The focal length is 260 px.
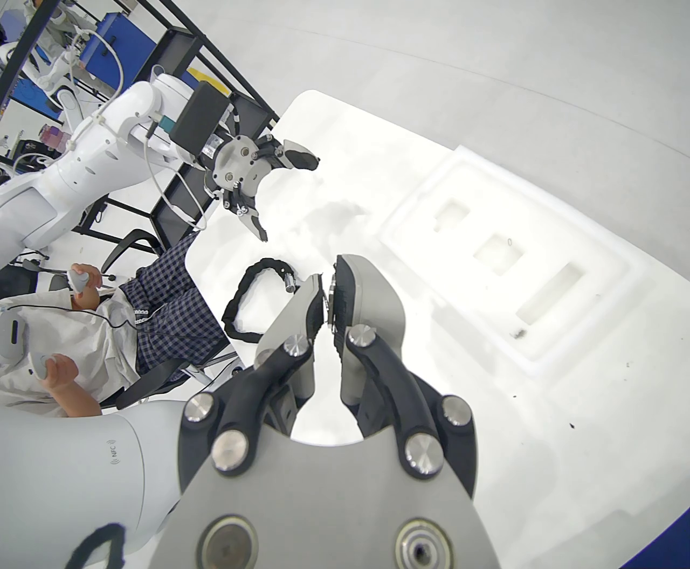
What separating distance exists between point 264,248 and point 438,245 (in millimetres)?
395

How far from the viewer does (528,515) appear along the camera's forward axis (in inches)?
12.00

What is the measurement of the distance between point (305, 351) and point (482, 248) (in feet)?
1.237

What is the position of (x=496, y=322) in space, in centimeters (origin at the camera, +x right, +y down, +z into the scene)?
(22.1, 6.8, 34.6)

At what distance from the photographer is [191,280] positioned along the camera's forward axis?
85.2cm

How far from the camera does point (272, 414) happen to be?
72 mm

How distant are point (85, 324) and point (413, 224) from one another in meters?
0.939

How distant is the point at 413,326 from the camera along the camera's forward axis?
0.426m

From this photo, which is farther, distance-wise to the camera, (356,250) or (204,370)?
(204,370)

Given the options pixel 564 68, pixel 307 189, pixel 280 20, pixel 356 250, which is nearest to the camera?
pixel 356 250

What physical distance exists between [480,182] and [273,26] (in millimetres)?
2538

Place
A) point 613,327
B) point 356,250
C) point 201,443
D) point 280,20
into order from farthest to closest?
1. point 280,20
2. point 356,250
3. point 613,327
4. point 201,443

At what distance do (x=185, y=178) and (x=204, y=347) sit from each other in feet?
3.040

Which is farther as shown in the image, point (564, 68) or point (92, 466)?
point (564, 68)

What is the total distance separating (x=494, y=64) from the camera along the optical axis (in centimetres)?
106.1

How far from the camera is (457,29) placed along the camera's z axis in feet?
3.872

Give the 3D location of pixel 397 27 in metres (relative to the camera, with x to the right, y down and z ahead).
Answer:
(0.344, -1.380, 1.359)

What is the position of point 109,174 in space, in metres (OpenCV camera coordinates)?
(-0.337, -0.146, 0.364)

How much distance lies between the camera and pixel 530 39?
1006mm

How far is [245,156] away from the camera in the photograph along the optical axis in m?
0.335

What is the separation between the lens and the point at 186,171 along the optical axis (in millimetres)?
1283

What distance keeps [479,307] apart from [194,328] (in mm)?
751

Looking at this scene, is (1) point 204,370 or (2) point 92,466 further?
(1) point 204,370
